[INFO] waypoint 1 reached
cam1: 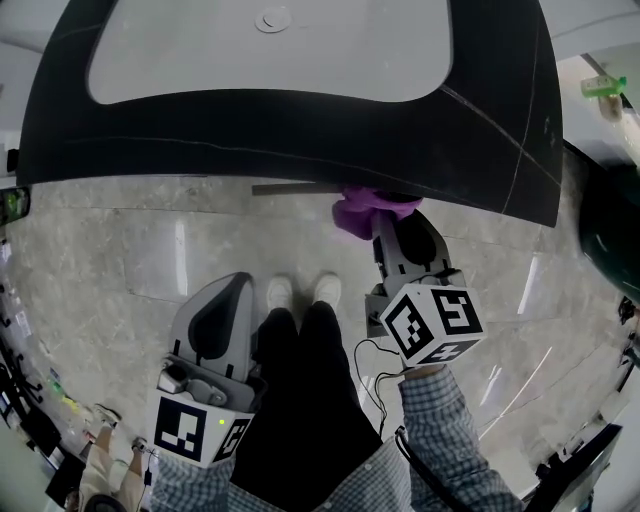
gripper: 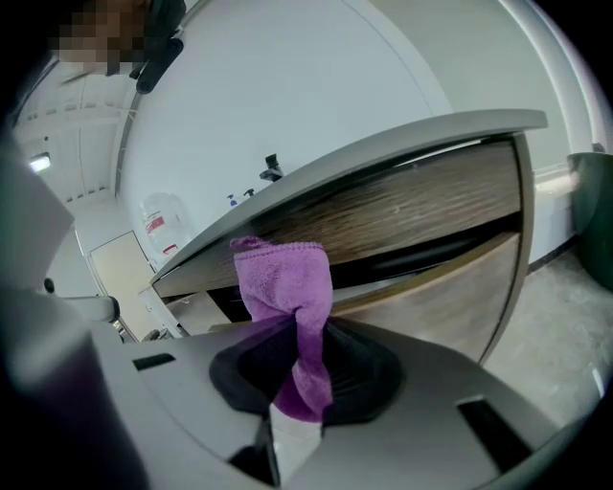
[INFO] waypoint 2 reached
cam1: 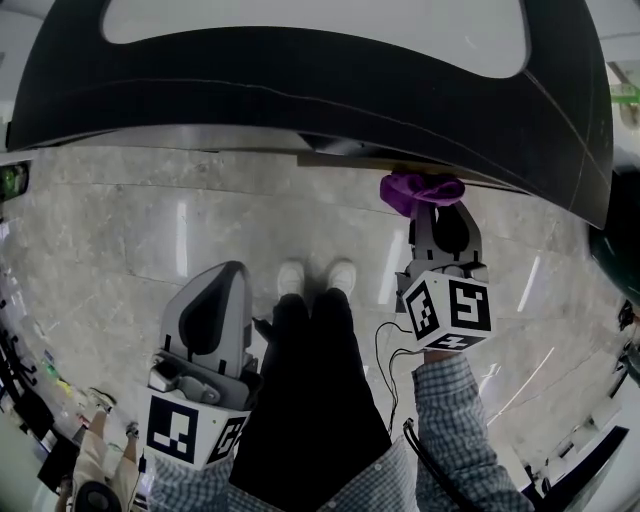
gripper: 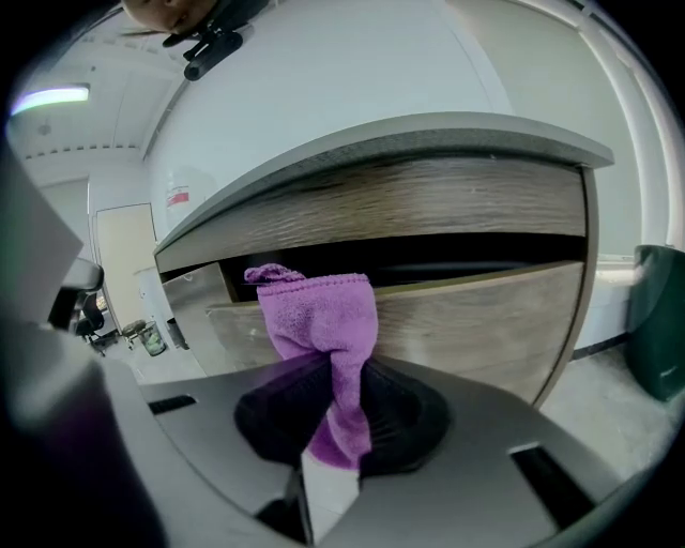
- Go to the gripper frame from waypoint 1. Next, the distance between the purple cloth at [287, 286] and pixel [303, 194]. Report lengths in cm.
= 6.2
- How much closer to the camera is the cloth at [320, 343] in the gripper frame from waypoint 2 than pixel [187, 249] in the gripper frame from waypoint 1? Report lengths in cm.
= 4.5
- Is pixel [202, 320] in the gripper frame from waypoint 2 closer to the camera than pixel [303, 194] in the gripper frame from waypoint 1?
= no
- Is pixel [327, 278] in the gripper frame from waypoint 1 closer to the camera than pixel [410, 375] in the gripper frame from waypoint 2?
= no
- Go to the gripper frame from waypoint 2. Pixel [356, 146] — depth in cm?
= 8.1
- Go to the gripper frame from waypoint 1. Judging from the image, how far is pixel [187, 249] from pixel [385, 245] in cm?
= 19.9
